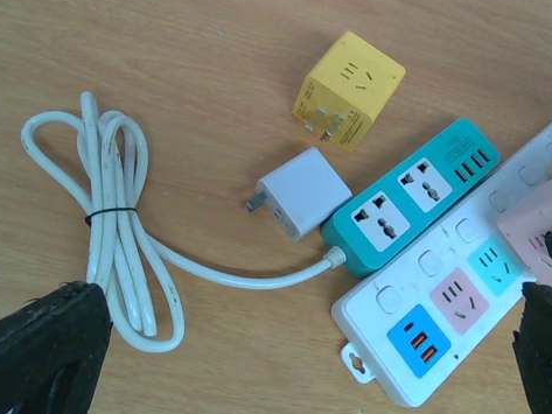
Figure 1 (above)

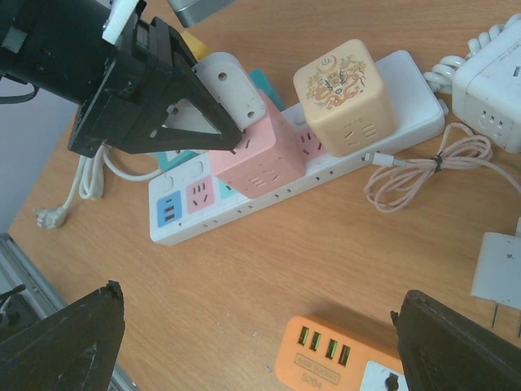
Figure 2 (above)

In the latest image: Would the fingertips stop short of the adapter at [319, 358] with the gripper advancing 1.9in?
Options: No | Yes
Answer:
Yes
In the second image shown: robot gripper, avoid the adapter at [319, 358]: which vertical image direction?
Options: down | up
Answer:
up
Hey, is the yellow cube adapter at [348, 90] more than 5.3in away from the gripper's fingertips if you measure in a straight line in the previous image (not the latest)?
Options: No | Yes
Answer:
Yes
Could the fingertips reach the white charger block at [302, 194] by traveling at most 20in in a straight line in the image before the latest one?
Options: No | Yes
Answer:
Yes
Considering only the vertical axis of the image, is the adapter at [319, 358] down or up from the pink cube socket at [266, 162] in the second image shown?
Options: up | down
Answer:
down
